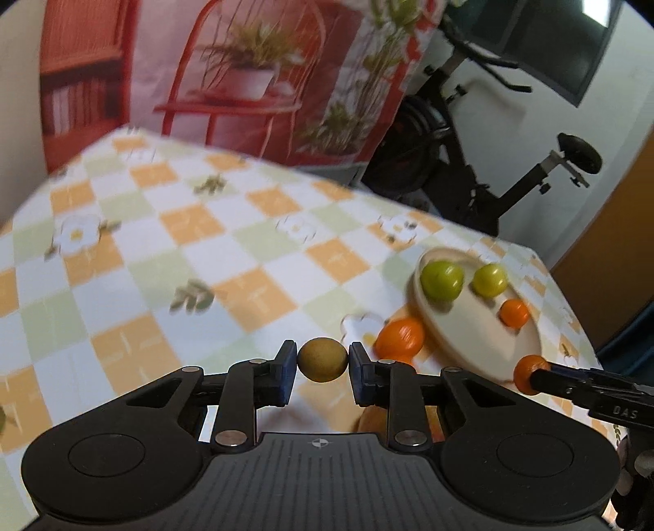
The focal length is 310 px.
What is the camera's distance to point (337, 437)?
0.06 metres

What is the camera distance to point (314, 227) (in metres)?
0.36

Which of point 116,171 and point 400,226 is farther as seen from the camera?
point 400,226

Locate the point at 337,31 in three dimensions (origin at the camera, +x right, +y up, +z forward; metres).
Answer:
(0.049, 0.725, 0.689)

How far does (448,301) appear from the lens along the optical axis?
31.3cm

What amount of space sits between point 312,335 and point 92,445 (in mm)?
210

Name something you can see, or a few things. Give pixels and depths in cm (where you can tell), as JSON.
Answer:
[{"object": "small brown round fruit", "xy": [322, 360], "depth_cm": 14.1}, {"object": "exercise bike", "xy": [470, 163]}]

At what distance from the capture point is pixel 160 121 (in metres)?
0.60

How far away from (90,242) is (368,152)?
123.6 centimetres

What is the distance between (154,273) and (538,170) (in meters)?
1.24

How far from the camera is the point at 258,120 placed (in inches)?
31.39

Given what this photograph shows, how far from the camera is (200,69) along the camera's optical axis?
1.845 feet

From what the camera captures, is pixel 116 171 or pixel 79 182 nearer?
pixel 79 182

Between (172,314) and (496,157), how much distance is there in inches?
59.80

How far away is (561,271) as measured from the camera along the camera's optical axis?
0.72 meters

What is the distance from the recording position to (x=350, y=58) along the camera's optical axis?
2.646ft

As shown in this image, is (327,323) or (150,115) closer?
(327,323)

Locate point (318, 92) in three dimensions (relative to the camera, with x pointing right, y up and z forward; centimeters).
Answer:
(-0.7, 58.8, 85.1)
